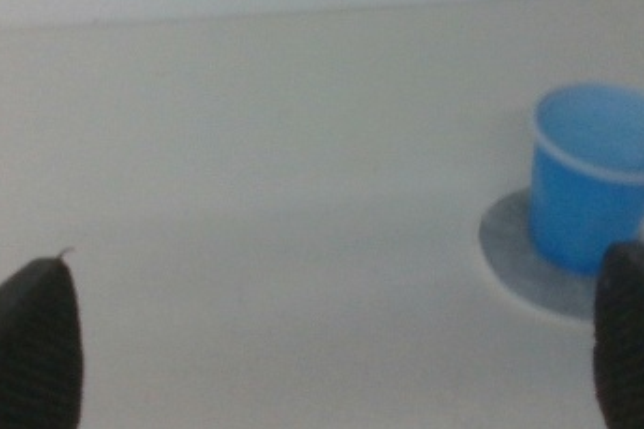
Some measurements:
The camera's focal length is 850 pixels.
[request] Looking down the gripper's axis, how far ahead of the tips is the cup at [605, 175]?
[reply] 21.6 centimetres.
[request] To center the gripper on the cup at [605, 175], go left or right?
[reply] Easy: right.
